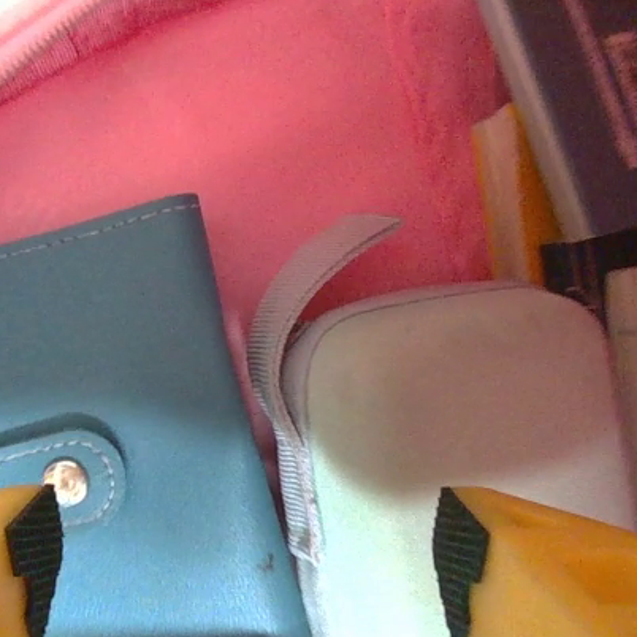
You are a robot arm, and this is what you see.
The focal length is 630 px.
If the wrist camera rolled 180 degrees about its lens axis, on which side of the blue snap wallet at (102,412) would the dark book at (615,11) appear, left or right?
Left
To slide the blue snap wallet at (102,412) horizontally in the image until it touches the dark book at (615,11), which way does the blue snap wallet at (102,412) move, right or left?
Right
